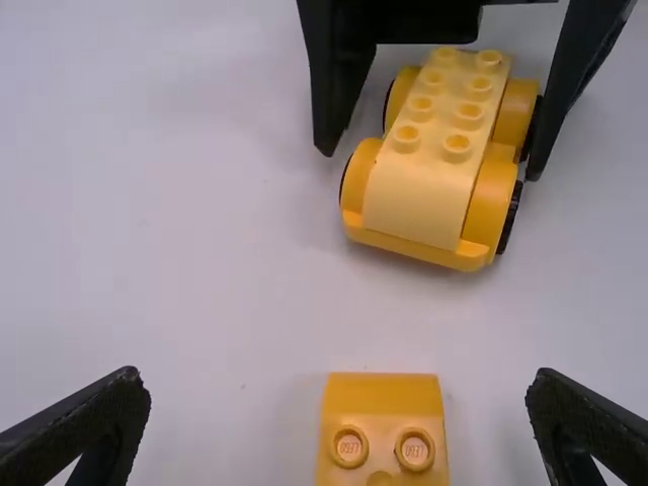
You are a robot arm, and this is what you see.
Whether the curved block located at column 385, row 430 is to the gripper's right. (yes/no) yes
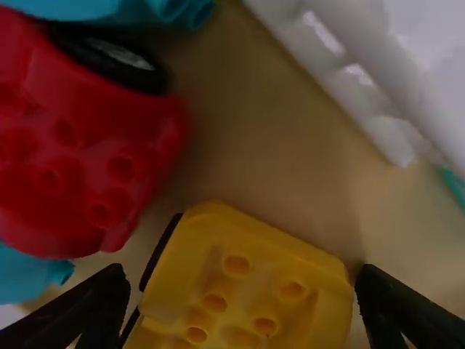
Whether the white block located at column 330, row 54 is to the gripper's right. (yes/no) yes
